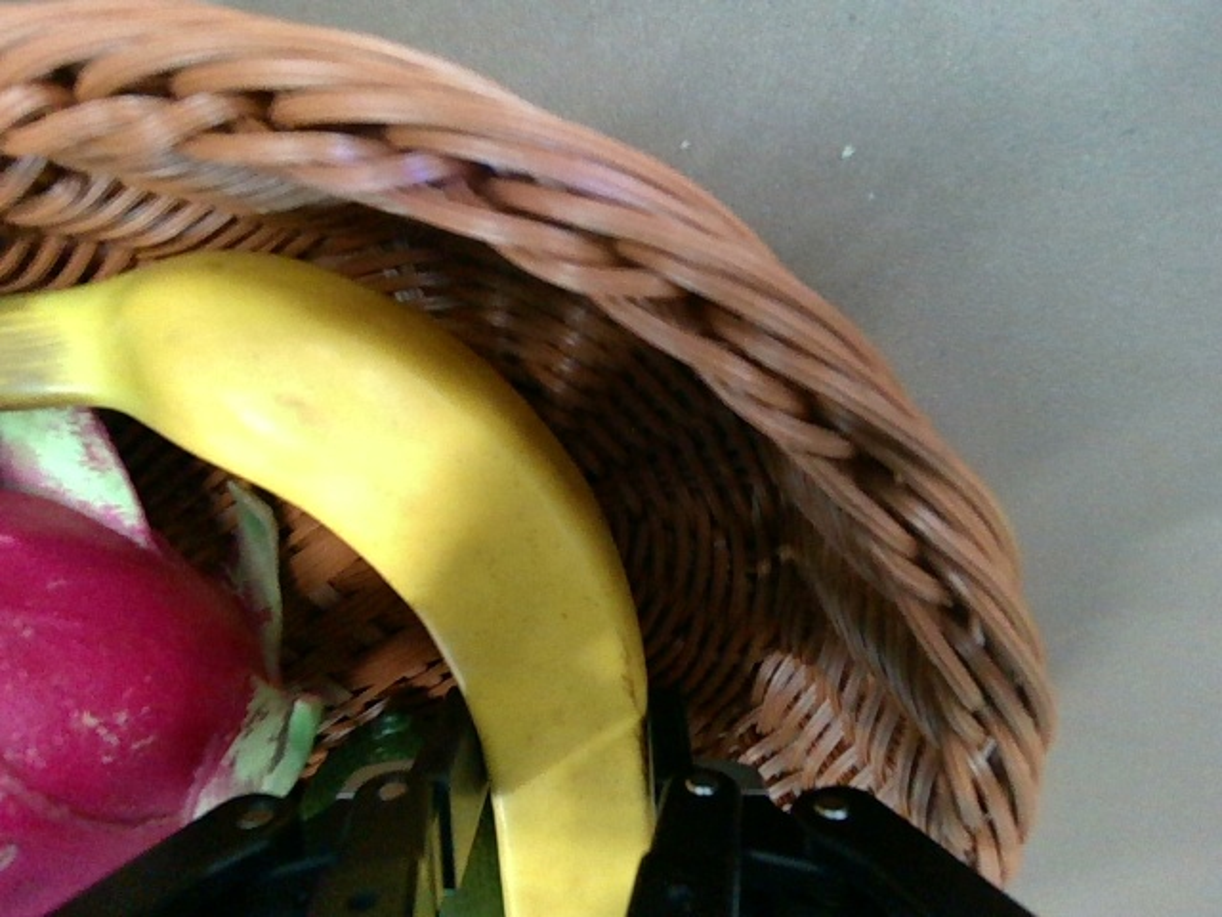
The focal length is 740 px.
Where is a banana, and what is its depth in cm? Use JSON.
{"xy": [281, 371], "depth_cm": 10.9}
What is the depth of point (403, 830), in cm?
10.5
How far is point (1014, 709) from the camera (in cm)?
10.4
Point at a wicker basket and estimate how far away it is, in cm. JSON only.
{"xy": [821, 562], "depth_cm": 14.8}
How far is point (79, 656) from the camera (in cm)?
12.9
